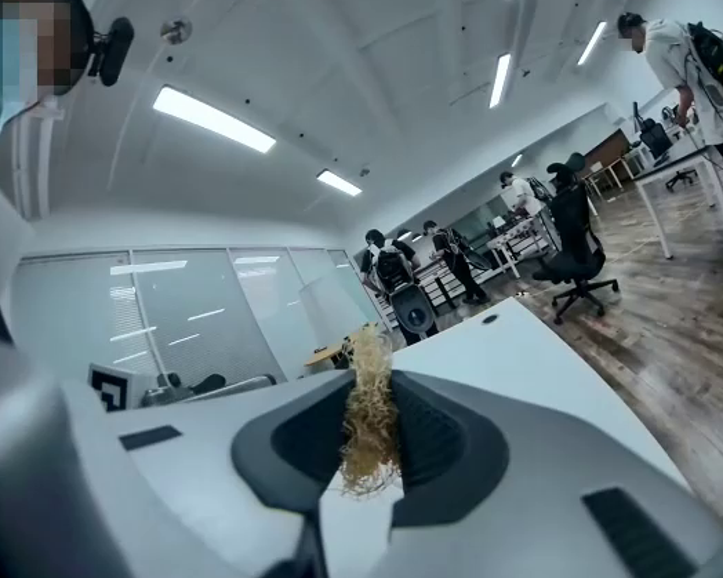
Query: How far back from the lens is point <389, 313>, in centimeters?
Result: 505.8cm.
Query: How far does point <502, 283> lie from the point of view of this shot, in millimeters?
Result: 3284mm.
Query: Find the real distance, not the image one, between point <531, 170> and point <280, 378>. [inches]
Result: 300.3in.
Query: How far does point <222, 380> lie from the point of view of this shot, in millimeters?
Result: 1488mm.
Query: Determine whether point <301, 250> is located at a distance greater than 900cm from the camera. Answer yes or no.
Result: No.
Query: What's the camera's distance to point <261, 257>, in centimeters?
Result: 285.0cm.
